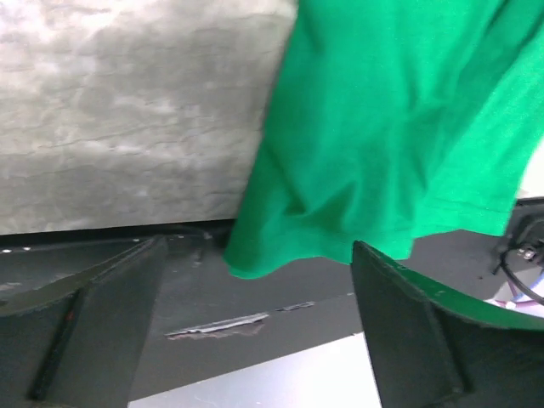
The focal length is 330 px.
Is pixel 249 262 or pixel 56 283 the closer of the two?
pixel 56 283

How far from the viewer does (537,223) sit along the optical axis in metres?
0.313

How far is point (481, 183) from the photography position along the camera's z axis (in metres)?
0.233

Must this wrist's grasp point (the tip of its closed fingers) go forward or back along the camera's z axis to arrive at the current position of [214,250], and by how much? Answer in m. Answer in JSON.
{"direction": "forward", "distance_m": 0.021}

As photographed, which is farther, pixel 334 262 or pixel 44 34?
pixel 334 262

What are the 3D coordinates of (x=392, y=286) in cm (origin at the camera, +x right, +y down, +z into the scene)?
(3.6, 2.4, 9.8)

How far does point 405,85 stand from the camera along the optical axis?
157 millimetres

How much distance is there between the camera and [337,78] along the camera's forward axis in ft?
0.459

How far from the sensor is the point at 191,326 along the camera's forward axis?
0.187 m

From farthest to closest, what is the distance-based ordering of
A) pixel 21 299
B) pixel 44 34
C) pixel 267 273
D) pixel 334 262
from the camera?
pixel 334 262 > pixel 267 273 > pixel 44 34 > pixel 21 299

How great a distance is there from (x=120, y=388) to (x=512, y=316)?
11.1 centimetres

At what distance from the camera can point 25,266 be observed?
0.132 m

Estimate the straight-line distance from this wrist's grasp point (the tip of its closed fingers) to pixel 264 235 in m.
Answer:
0.015

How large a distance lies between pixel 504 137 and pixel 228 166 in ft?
0.634

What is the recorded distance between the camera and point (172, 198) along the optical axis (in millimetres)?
147

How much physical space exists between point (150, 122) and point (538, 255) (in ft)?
1.315

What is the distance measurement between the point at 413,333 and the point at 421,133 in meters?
0.125

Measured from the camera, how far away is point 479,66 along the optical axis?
0.561 feet

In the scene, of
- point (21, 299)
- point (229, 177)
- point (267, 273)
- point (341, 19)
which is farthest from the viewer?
point (267, 273)

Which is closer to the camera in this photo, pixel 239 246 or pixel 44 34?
pixel 44 34

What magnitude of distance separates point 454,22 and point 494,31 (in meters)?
0.033

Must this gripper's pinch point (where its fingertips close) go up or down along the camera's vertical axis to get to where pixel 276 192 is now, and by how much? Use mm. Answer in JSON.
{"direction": "up", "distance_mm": 24}

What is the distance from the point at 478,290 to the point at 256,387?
0.255m

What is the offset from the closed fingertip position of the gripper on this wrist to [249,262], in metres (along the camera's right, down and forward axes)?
(-0.005, 0.011, 0.019)

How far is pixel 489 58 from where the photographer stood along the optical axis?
6.69 inches

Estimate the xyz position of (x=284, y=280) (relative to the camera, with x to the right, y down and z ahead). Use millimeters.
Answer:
(8, 45, 201)

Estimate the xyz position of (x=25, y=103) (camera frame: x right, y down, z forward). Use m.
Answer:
(-0.079, -0.033, 0.107)
